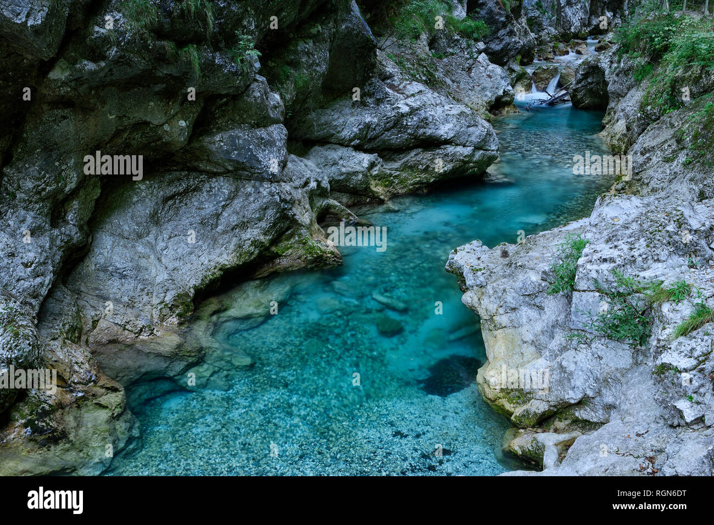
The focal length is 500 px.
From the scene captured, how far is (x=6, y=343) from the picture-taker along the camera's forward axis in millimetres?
6184

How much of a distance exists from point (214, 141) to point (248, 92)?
3.90 ft

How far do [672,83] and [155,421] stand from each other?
1424 cm

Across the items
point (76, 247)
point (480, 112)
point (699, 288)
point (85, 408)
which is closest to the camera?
point (699, 288)

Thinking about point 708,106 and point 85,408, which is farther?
point 708,106

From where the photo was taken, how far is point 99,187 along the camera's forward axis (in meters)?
8.80

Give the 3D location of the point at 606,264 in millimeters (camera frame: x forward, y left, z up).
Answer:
(6473, -3213, -28)

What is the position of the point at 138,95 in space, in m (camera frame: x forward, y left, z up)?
(8.26, 3.59, 2.75)

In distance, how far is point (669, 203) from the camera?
23.5ft

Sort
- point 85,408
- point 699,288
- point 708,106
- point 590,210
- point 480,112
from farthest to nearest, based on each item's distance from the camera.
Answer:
point 480,112, point 590,210, point 708,106, point 85,408, point 699,288

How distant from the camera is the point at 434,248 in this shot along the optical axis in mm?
12391

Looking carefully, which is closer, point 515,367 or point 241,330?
point 515,367

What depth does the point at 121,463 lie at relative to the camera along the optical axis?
6297 mm

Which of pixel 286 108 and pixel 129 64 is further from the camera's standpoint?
pixel 286 108

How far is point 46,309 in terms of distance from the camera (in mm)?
7848

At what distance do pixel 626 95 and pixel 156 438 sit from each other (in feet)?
64.7

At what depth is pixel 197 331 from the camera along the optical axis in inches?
356

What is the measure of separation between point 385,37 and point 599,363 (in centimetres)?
1418

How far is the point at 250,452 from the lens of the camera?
21.3ft

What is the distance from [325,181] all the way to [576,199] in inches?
291

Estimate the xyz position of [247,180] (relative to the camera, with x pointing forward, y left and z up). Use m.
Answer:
(10.58, 2.30, 1.74)

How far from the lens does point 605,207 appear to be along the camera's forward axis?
769cm
